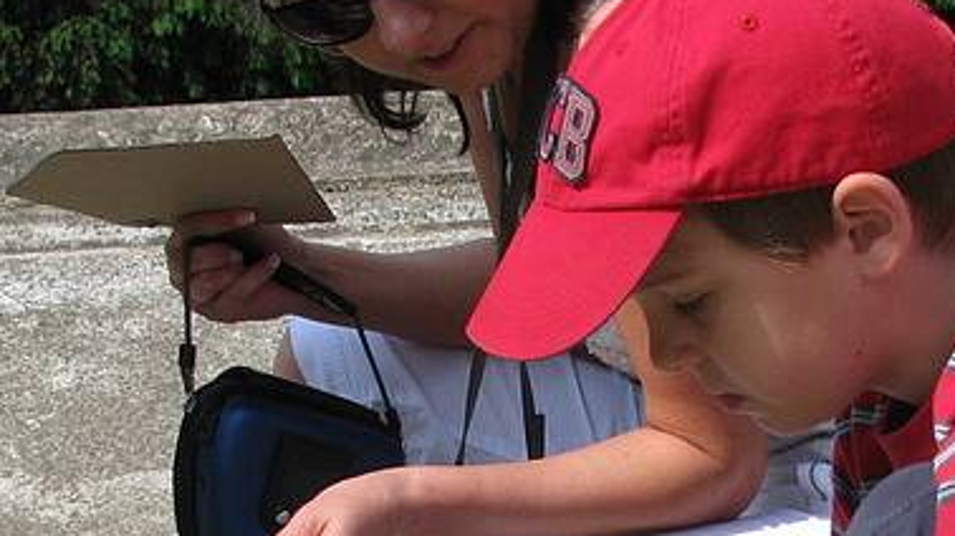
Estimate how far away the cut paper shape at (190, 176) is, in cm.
225.0
